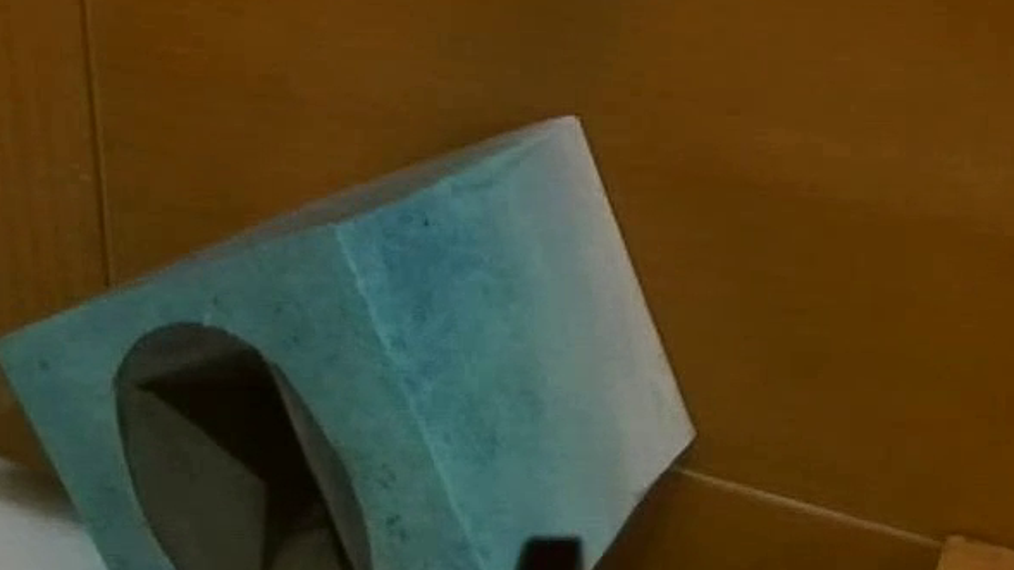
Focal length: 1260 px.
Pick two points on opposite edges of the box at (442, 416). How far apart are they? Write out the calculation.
True size ≈ 16.5 cm
Endpoints: (104, 564), (653, 325)
Size in pixels = sqrt((653 - 104)^2 + (564 - 325)^2) = 599 px
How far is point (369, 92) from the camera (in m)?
0.40
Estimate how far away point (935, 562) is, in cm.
39.5
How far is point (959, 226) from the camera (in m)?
0.35
